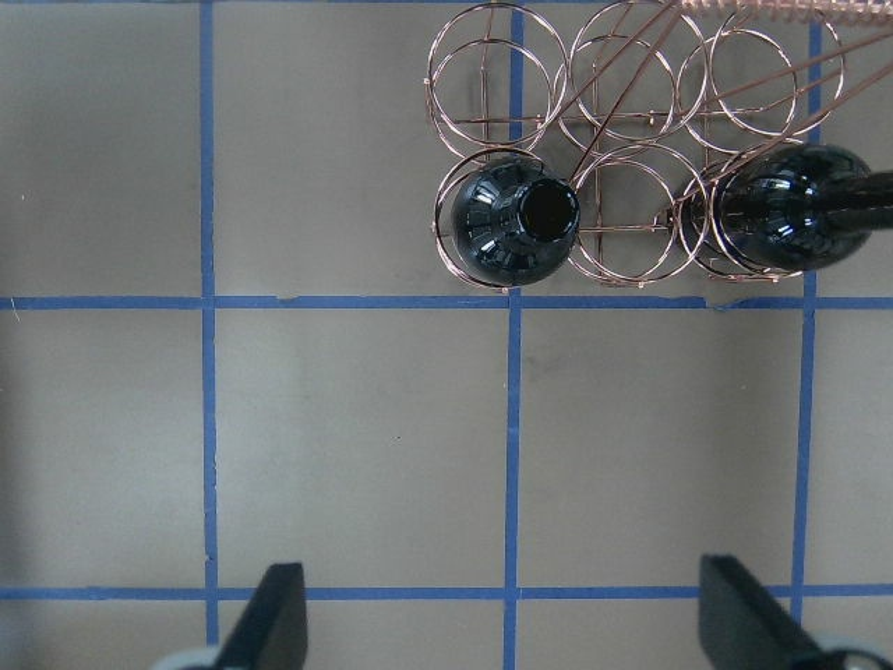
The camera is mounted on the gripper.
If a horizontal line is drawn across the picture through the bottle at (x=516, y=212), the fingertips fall below it.
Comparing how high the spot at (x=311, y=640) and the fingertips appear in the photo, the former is lower.
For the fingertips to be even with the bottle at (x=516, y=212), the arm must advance 10.9 centimetres.
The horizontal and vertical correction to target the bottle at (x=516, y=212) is 1.5 centimetres to the right and 9.8 centimetres up.
